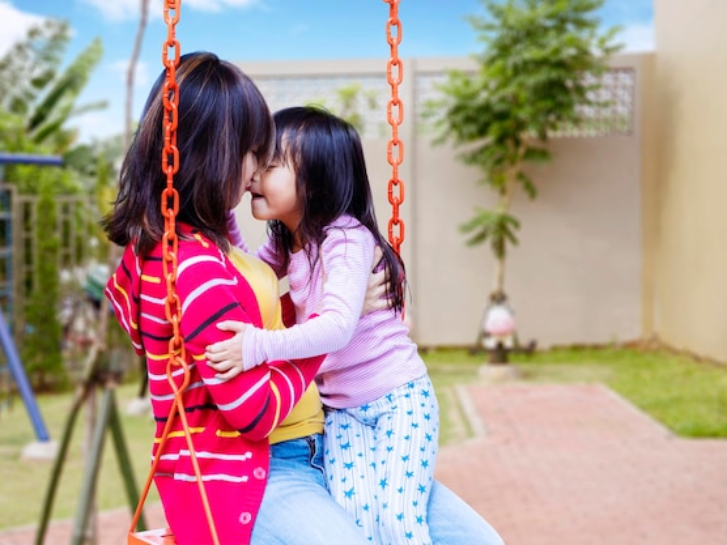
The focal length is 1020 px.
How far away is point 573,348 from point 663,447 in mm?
4162

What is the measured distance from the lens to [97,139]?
13.1m

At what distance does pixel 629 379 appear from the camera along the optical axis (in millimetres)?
7747

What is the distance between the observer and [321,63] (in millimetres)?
9466

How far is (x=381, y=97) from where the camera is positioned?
9.51 metres

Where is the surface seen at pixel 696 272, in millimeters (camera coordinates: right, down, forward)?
(2758, 0, 8494)

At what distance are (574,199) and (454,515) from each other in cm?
819

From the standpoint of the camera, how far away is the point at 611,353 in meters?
9.19

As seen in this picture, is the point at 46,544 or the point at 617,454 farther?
the point at 617,454

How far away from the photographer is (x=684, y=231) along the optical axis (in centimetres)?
878

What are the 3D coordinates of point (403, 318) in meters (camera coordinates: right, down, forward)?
(0.06, 0.07, 1.61)

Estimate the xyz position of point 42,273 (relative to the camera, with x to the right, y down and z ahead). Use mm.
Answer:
(-2551, 10, 8109)

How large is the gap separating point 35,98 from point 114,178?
2.22m

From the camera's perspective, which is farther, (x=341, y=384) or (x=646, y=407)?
(x=646, y=407)

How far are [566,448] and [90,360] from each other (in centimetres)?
317

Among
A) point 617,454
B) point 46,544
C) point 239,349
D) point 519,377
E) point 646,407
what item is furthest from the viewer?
point 519,377

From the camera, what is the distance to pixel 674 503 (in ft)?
14.4

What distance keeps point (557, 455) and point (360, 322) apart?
409cm

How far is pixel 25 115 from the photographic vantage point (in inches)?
506

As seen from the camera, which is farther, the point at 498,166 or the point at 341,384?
the point at 498,166

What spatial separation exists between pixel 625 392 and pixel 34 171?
17.1 ft

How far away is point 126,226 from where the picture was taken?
1.41 metres

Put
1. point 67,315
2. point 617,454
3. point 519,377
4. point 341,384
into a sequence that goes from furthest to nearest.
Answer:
1. point 67,315
2. point 519,377
3. point 617,454
4. point 341,384
